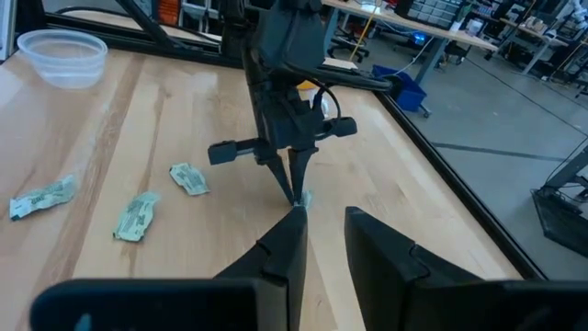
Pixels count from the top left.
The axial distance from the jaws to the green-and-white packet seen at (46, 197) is 169 millimetres.
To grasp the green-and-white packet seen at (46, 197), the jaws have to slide left.
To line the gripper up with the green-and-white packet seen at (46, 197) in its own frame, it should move 262 millimetres to the left and 76 millimetres down.
